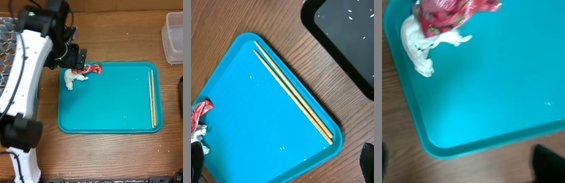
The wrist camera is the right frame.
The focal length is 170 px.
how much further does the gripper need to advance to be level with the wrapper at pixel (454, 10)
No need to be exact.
7 inches

